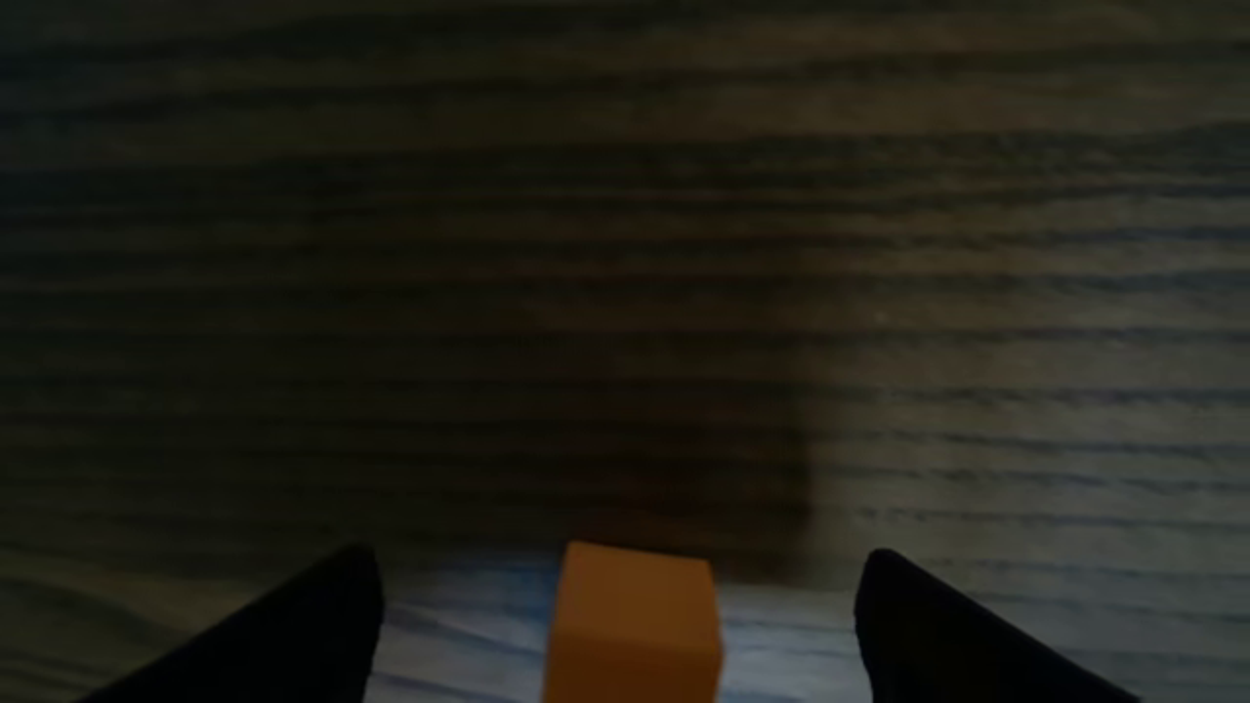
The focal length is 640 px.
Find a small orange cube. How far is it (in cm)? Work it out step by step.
Location: (635, 623)
Opposite edges: (553, 620), (722, 644)
Size in the image = sqrt((722 - 553)**2 + (644 - 620)**2) = 171 px
Real size ~ 2.4 cm
Depth = focal length * real size / size in the image = 640 * 2.4 / 171 = 9.0 cm
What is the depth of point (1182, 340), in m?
0.106
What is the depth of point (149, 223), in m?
0.105
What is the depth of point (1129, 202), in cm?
10.1
